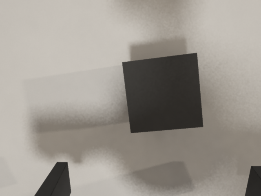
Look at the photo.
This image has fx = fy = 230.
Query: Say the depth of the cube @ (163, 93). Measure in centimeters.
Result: 9.6 centimeters.
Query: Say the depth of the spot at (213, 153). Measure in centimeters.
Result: 12.8 centimeters.
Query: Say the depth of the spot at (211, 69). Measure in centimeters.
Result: 12.2 centimeters.
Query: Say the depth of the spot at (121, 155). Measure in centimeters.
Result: 13.5 centimeters.
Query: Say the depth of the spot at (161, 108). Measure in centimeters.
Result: 9.7 centimeters.
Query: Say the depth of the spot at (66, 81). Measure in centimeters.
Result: 13.2 centimeters.
